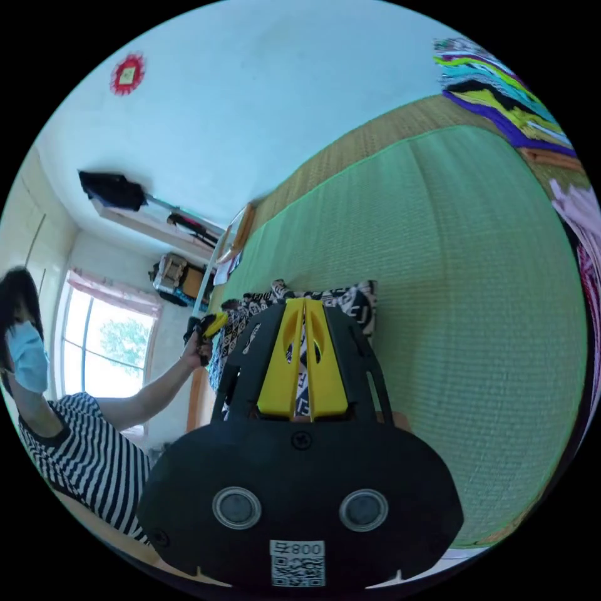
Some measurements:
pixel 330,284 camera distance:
42.9 centimetres.
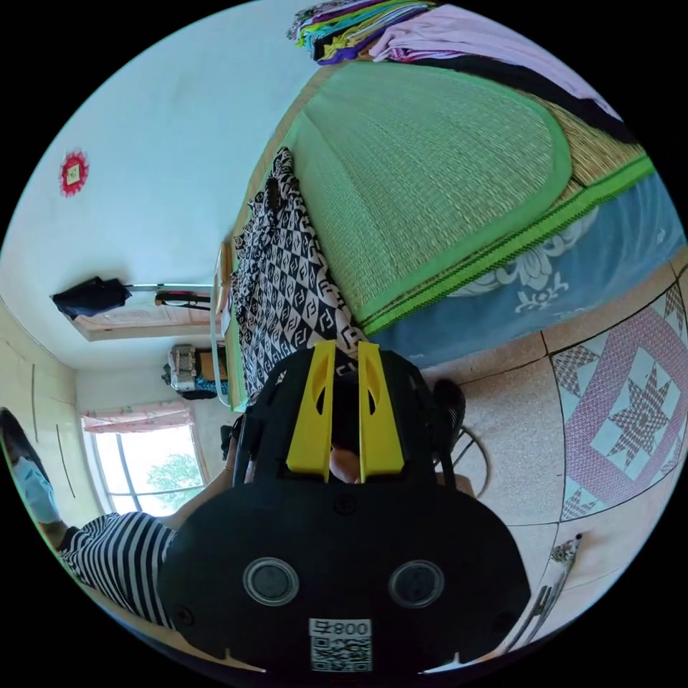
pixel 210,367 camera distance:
292.9 centimetres.
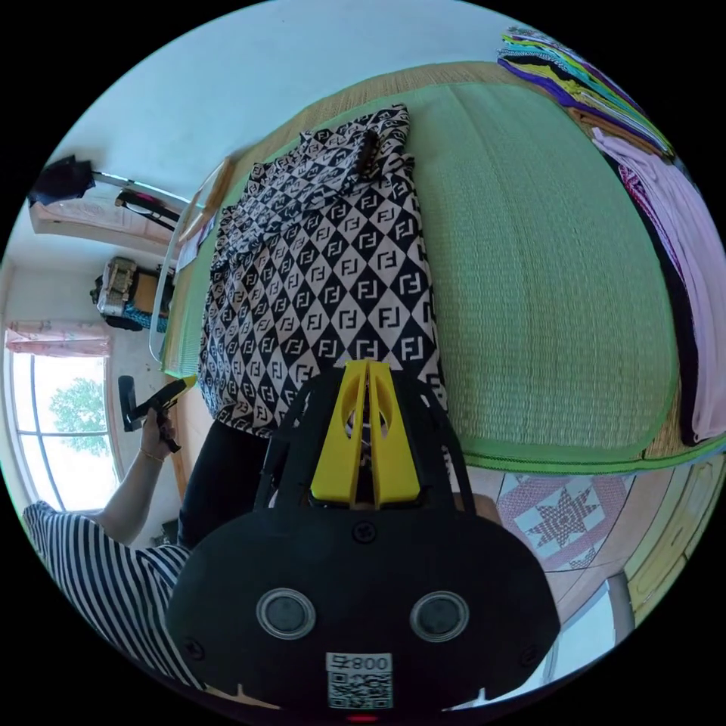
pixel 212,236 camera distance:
69.6 centimetres.
